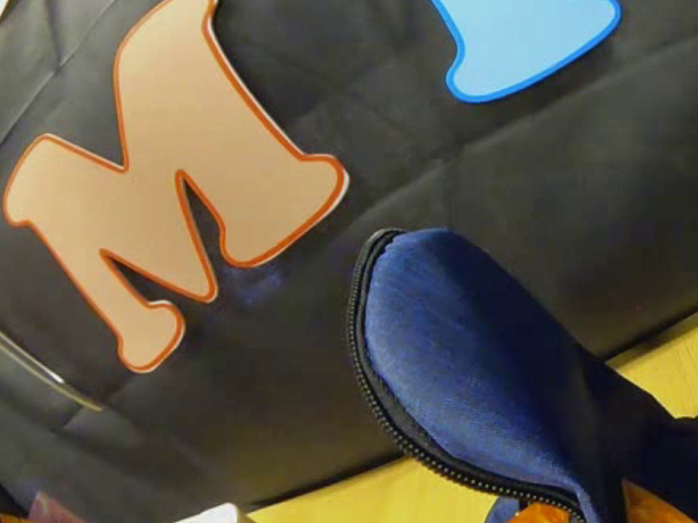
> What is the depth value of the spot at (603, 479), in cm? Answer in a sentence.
The camera sees the spot at (603, 479) at a depth of 10.8 cm.
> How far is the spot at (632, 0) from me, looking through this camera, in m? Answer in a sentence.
Looking through the camera, the spot at (632, 0) is about 0.313 m away.
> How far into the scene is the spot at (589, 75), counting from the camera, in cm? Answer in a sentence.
Seen from the camera, the spot at (589, 75) lies at a depth of 34.6 cm.
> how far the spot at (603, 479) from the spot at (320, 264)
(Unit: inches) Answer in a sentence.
In the real scene, the spot at (603, 479) and the spot at (320, 264) are separated by 14.8 in, point to point.
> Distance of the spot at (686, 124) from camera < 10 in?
Nope.
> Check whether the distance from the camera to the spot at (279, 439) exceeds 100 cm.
Nope.
